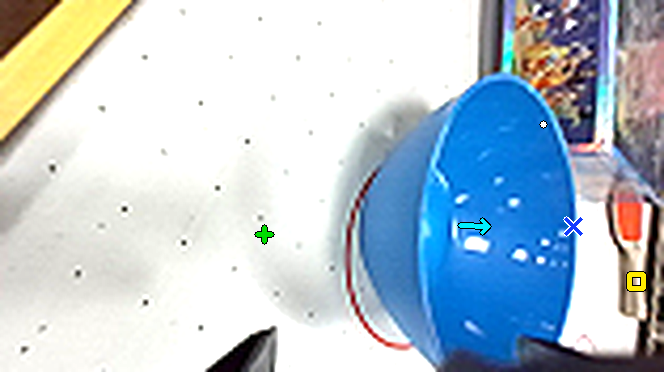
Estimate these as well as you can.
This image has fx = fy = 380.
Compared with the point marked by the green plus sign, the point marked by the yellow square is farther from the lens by 15 inches.
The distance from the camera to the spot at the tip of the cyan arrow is 10 inches.
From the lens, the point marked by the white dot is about 9 inches away.
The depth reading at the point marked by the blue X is 10 inches.
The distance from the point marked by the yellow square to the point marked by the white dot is 19 inches.
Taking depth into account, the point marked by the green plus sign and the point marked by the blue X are 8 inches apart.
